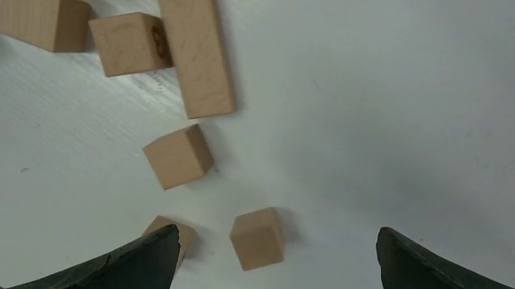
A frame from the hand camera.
In top-left-origin pixel coordinates, would checking whether the y of the plain cube @ [179, 157] exceeds the y of the blank-faced block @ [130, 40] return true?

Yes

If a perception system reported the blank-faced block @ [130, 40]'s side relative to the gripper in the camera view without error, which side would it report, right or left?

Left

To hold on to the plain cube @ [179, 157] for as long as possible while panning, which way should the camera go, right or left?

Left

If the screen darkens row by row starting at the bottom, which of the plain cube @ [179, 157] or the elongated block @ [189, 8] goes dark first?

The plain cube

In the camera view, which side of the elongated block @ [189, 8], left or right, faces away from the gripper?

Left

